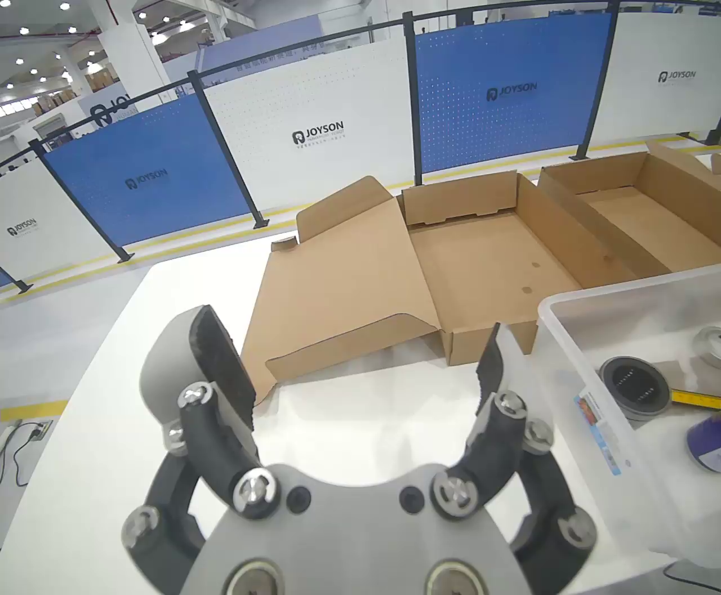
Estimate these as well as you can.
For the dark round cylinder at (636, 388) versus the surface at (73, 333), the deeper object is the surface at (73, 333).
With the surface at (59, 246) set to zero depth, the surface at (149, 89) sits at -521 mm.
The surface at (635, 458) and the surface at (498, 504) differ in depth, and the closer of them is the surface at (635, 458).
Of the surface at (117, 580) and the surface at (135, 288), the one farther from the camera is the surface at (135, 288).
